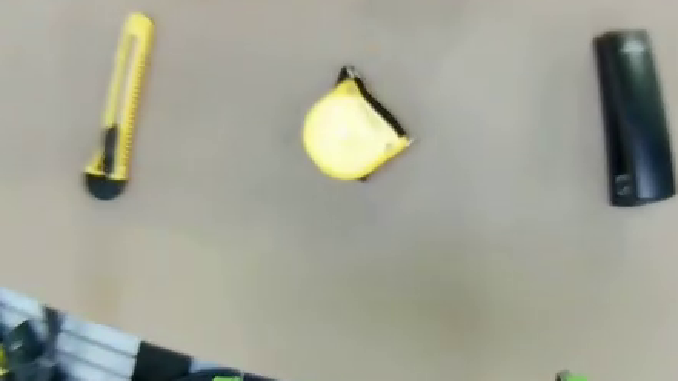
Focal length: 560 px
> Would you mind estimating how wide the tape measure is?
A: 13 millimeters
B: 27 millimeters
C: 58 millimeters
C
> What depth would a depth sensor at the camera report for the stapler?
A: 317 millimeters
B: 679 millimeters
A
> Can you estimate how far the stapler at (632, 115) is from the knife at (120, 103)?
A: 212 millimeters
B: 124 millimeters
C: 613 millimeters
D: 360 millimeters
D
